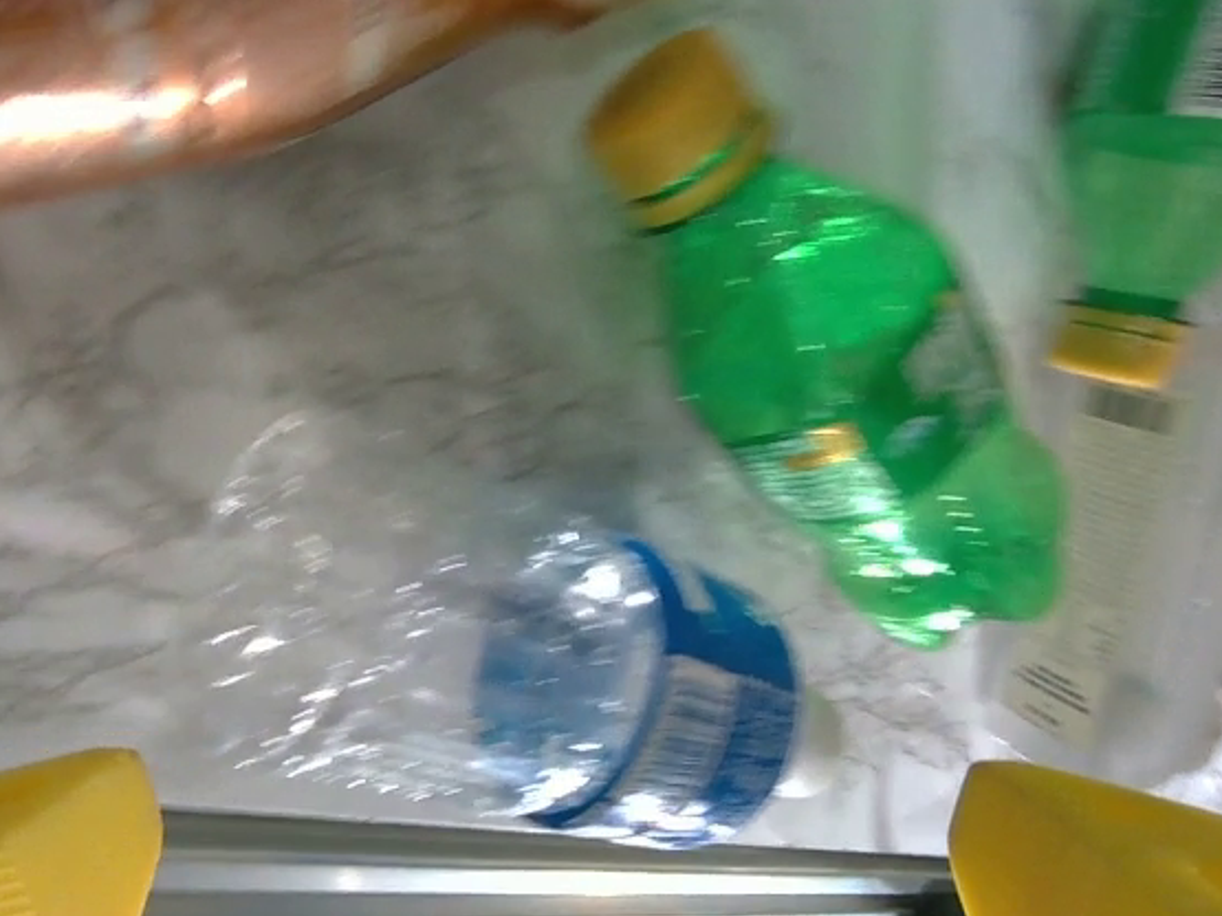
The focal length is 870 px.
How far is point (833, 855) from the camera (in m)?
0.323
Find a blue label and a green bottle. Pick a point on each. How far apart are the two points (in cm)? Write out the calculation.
Blue label: pixel (701, 765), depth: about 16.5 cm
Green bottle: pixel (828, 337), depth: about 15.9 cm
Gap across the image: about 8.4 cm
Depth gap = 16.5 - 15.9 = 0.6 cm
Straight-line distance = sqrt(gap across the image^2 + depth gap^2) = sqrt(8.4^2 + 0.6^2) = 8.4 cm
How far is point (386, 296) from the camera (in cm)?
17.0
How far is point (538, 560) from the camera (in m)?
0.208
